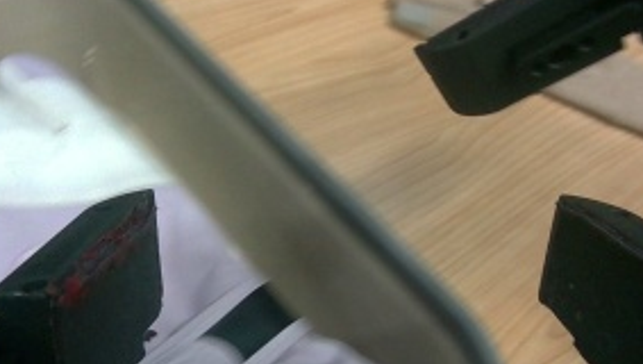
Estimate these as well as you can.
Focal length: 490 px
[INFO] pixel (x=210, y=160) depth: 8.5 in
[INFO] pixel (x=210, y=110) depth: 8.0 in
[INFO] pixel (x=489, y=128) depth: 13.5 in
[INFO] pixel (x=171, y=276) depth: 6.4 in
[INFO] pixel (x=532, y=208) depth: 11.9 in
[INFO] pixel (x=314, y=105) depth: 12.7 in
